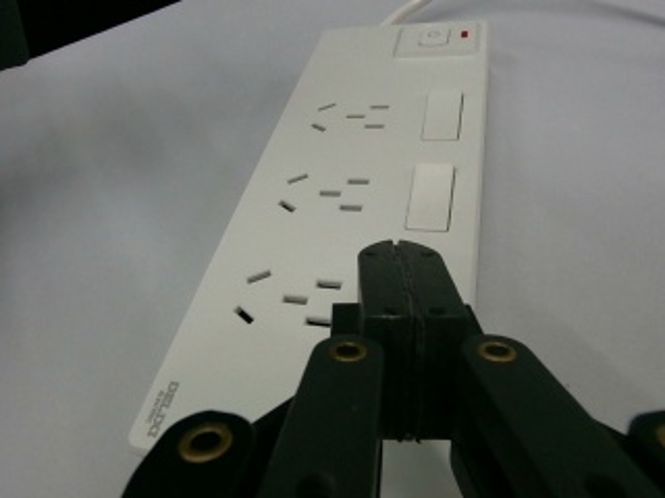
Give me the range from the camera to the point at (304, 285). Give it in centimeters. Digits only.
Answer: 13.7
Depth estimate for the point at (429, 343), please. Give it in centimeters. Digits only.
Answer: 7.2
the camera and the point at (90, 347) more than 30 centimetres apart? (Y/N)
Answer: N
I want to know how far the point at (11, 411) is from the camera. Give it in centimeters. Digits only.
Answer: 15.9
